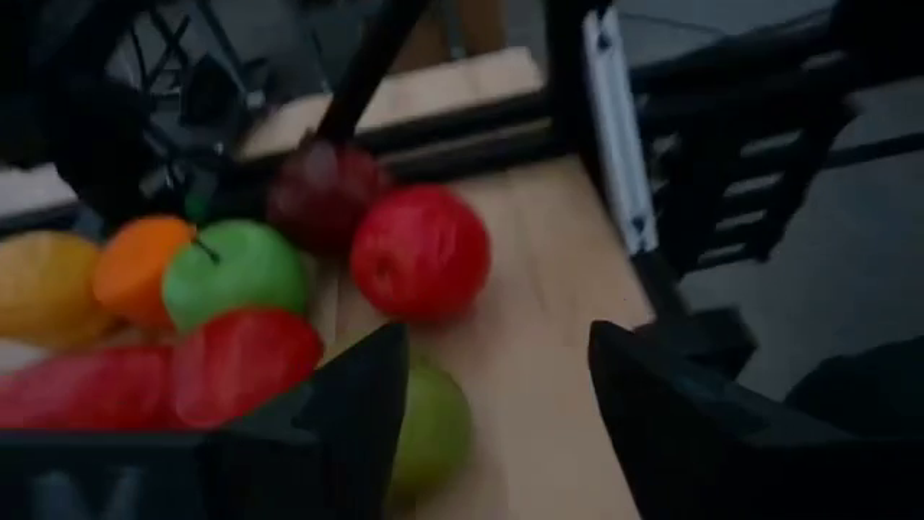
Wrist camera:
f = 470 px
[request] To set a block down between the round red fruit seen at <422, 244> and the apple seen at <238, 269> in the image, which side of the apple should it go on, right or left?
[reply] right
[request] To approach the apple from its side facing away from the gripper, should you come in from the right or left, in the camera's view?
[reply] left
